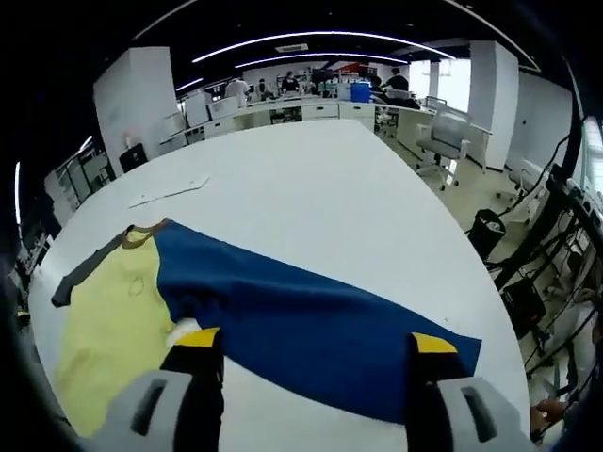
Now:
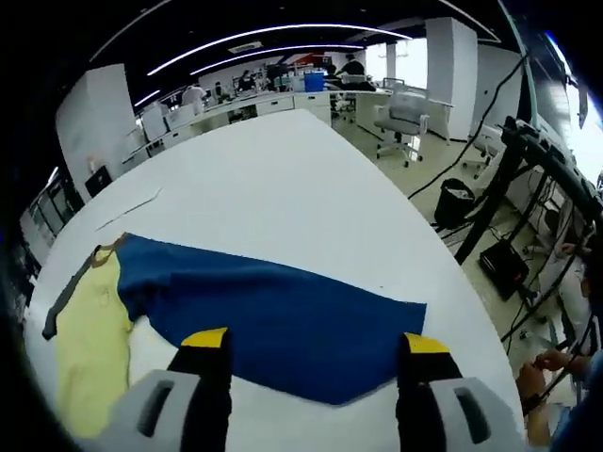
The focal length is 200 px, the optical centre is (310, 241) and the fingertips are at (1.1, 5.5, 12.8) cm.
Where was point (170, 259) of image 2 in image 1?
[225, 261]
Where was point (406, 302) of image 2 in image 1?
[460, 335]
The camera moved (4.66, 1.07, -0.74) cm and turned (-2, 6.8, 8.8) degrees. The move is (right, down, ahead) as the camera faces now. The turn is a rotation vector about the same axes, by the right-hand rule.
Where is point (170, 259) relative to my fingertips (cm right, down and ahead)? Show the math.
Same point in image 1: (225, 261)
Lens distortion: too large to triangulate
Depth by eye ≈ 20.2 cm
Right of the camera ≈ -17.5 cm
Down from the camera ≈ 2.2 cm
Offset = (right, down, depth) − fingertips = (-17.5, 2.2, 20.2) − (1.1, 5.5, 12.8) = (-18.6, -3.3, 7.4) cm
Between the fingers? no
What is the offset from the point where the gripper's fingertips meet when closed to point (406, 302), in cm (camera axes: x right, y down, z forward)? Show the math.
Same point in image 1: (460, 335)
Lens distortion: too large to triangulate
Depth by eye ≈ 14.3 cm
Right of the camera ≈ 7.7 cm
Down from the camera ≈ 4.9 cm
Offset = (right, down, depth) − fingertips = (7.7, 4.9, 14.3) − (1.1, 5.5, 12.8) = (6.6, -0.6, 1.5) cm
Between the fingers? no
